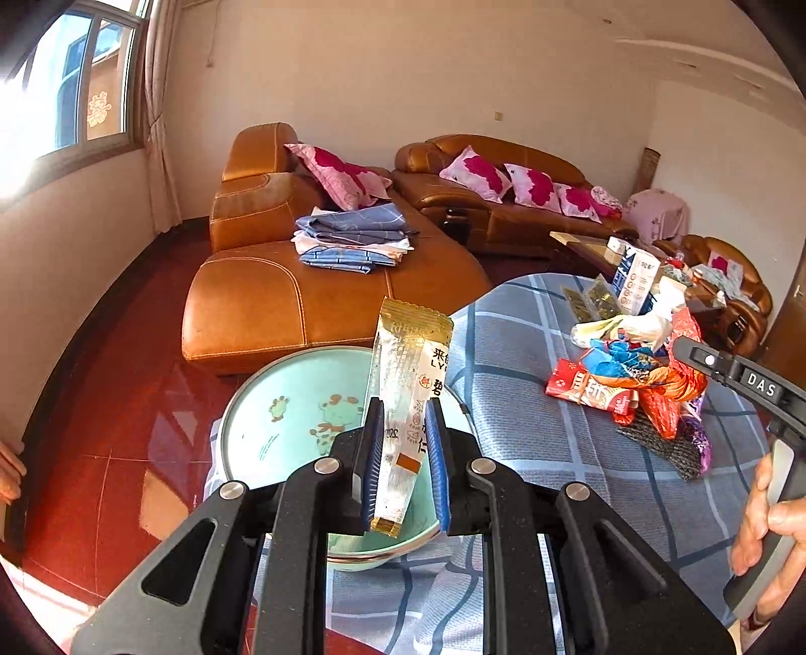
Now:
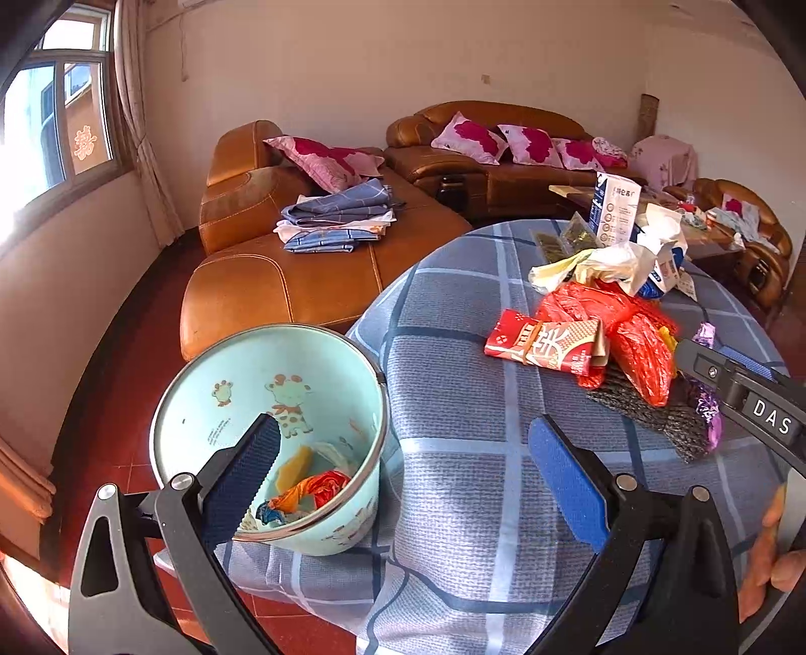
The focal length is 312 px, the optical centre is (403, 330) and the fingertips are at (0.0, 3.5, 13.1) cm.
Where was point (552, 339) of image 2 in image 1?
[600, 386]
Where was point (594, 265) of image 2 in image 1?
[629, 330]
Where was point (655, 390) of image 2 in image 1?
[667, 427]
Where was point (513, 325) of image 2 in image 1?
[568, 372]
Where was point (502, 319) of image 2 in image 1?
[558, 366]
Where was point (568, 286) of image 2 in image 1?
[608, 345]
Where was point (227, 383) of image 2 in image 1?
[284, 399]
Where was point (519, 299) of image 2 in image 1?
[559, 347]
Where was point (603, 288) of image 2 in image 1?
[633, 349]
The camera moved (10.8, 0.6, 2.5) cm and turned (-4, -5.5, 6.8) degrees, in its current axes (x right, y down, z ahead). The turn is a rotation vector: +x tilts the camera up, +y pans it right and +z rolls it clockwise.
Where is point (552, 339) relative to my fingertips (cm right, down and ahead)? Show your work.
In image 1: (600, 386)
Lens distortion: too large to triangulate
Depth by eye ≈ 21.3 cm
Right of the camera ≈ 11.1 cm
Down from the camera ≈ 0.7 cm
From the fingertips = (right, down, depth) − fingertips = (11.1, 0.7, 21.3) − (0.0, 3.5, 13.1) = (11.1, -2.8, 8.2) cm
Between the fingers? no
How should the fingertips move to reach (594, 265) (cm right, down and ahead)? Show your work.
In image 1: (629, 330)
Lens distortion: too large to triangulate
Depth by eye ≈ 22.7 cm
Right of the camera ≈ 16.4 cm
Down from the camera ≈ -5.6 cm
From the fingertips = (right, down, depth) − fingertips = (16.4, -5.6, 22.7) − (0.0, 3.5, 13.1) = (16.4, -9.1, 9.6) cm
Between the fingers? no
